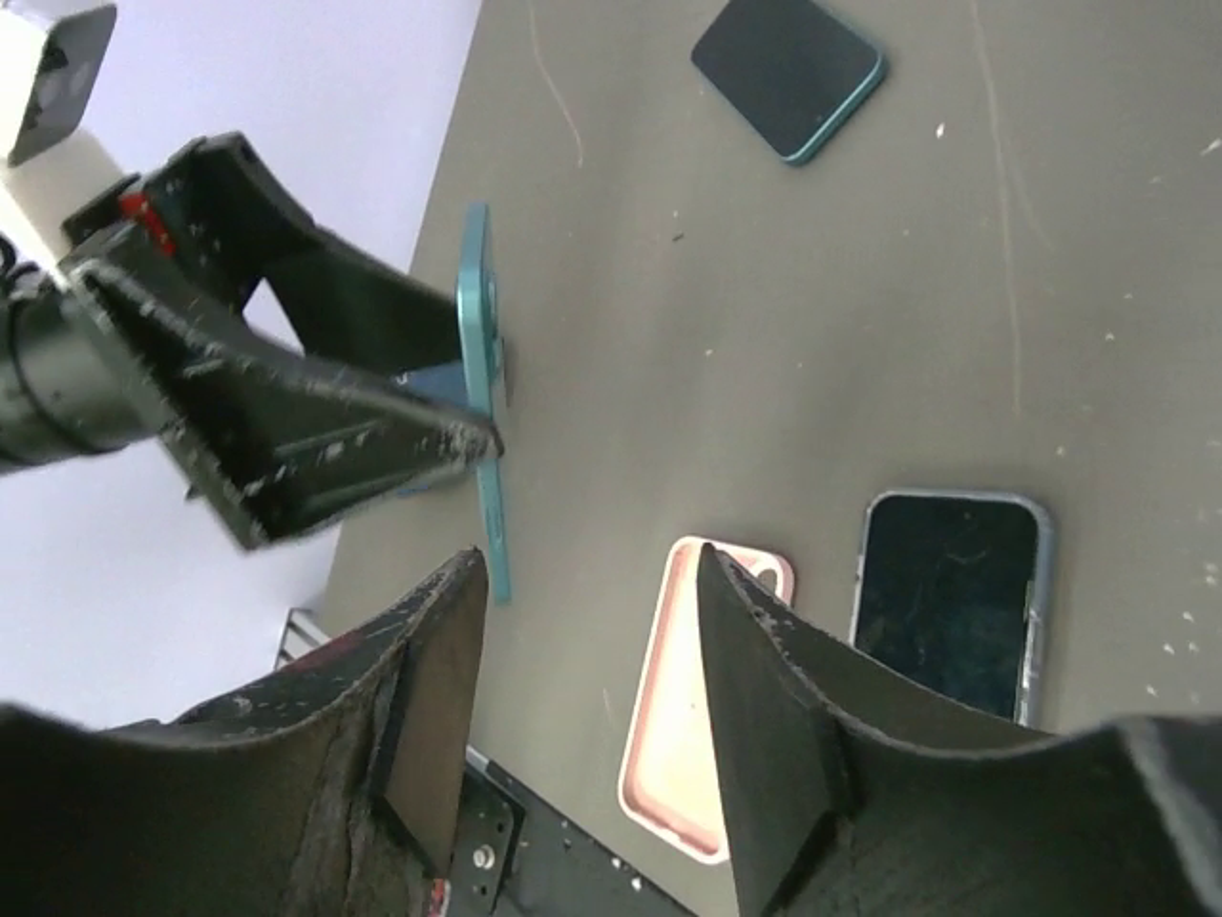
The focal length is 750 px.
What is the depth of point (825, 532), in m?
0.359
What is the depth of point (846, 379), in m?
0.368
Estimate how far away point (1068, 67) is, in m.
0.323
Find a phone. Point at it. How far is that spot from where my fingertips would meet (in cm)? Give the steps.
Where the fingertips would meet: pixel (592, 566), depth ≈ 14.9 cm
Phone: pixel (951, 562), depth ≈ 30.6 cm
Forward = object depth - fingertip depth = 30.6 - 14.9 = 15.7 cm
Right of the fingertips ≈ 14.4 cm
Down from the fingertips ≈ 2.0 cm
Straight-line distance = √(forward² + right² + down²) = √(15.7² + 14.4² + 2.0²) = 21.4 cm
